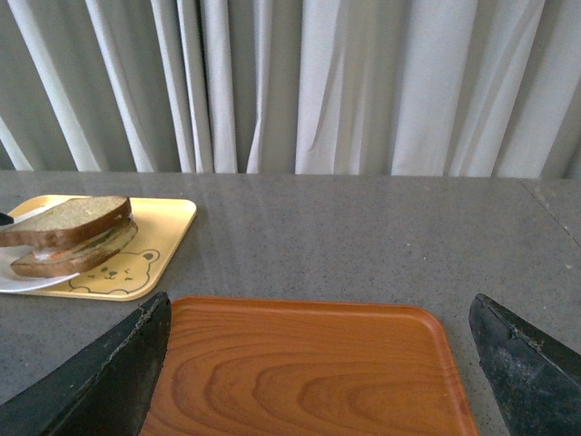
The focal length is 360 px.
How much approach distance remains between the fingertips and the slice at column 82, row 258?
0.282 m forward.
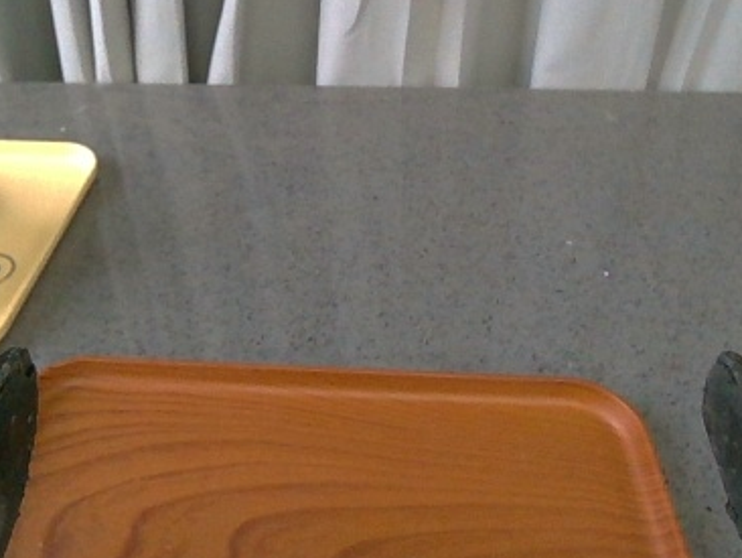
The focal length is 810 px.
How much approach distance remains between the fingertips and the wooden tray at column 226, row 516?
0.157 m forward.
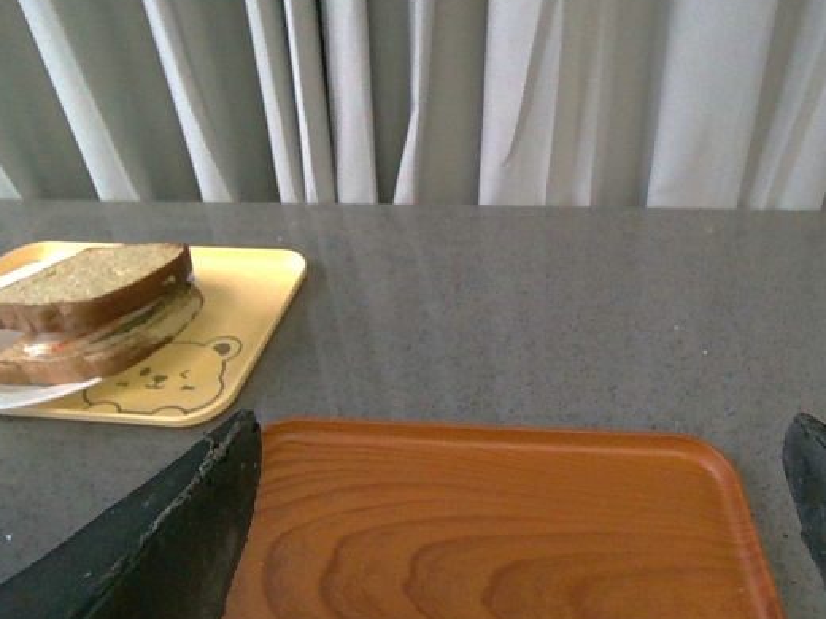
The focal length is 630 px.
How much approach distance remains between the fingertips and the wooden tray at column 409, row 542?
0.157 m forward.
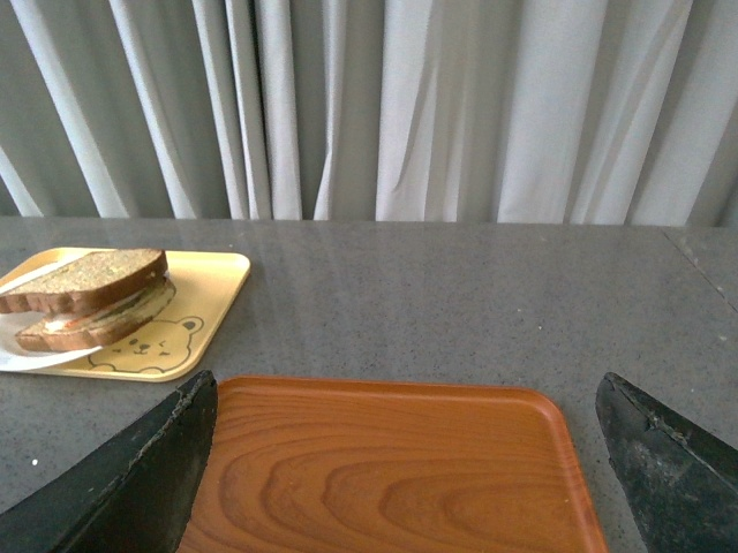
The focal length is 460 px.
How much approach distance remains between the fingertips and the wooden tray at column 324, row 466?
0.157 m forward.
